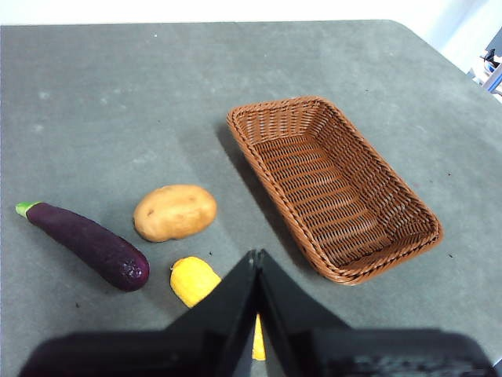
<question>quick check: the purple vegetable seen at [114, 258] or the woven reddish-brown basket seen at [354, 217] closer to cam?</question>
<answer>The purple vegetable</answer>
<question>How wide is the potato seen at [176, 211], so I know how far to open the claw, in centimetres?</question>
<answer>6.2 centimetres</answer>
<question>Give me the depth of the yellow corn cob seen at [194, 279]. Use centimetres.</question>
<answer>36.3 centimetres</answer>
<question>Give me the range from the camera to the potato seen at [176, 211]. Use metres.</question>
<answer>0.396 metres</answer>
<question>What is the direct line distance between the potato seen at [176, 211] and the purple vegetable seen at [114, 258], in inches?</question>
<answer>3.1 inches</answer>
